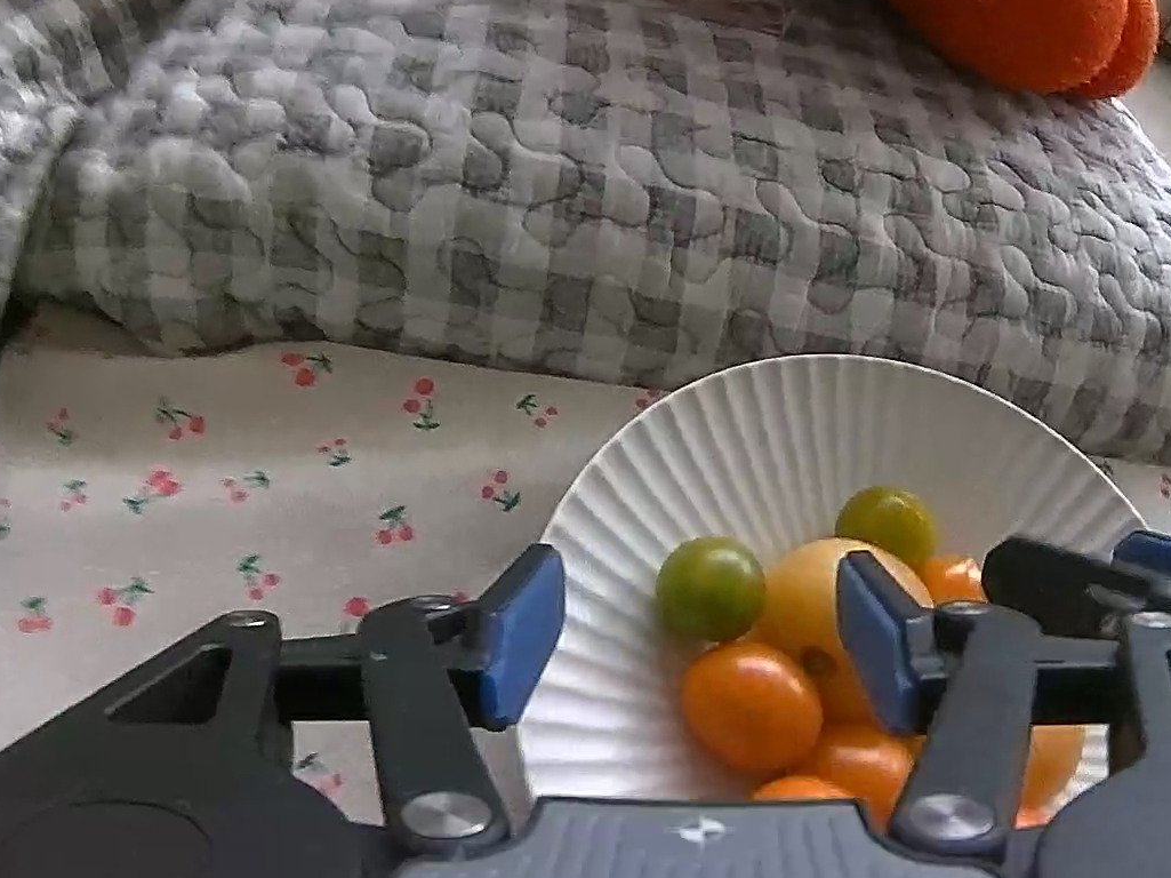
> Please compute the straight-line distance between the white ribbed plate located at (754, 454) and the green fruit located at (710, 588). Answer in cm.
5.5 cm
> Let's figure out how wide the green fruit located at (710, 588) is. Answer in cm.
2.7 cm
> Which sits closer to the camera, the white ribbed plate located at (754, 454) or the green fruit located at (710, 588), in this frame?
the green fruit
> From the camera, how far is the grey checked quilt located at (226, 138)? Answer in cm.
23.3 cm
